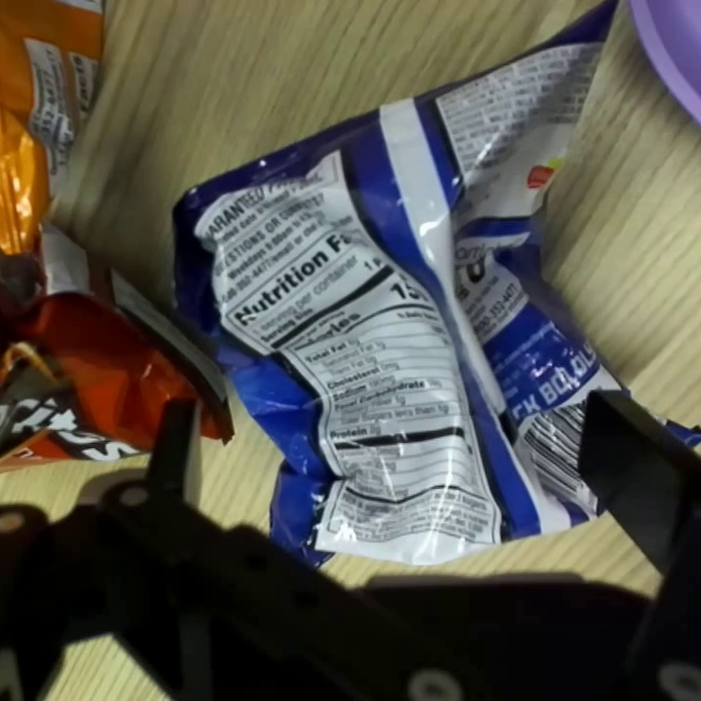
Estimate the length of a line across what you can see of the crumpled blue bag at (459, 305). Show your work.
Actual size ≈ 11.3 cm
Opposite edges: (375, 109), (556, 530)
Size in the image = sqrt((556 - 375)^2 + (530 - 109)^2) = 458 px
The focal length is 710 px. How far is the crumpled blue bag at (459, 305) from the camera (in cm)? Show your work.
Distance from the camera = focal length * actual size / size in the image = 710 * 11.3 / 458 = 17.5 cm
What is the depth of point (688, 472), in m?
0.12
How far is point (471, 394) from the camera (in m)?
0.16
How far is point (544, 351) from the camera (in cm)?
18.3
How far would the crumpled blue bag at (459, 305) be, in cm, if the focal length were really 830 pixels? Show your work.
Distance from the camera = focal length * actual size / size in the image = 830 * 11.3 / 458 = 20.5 cm
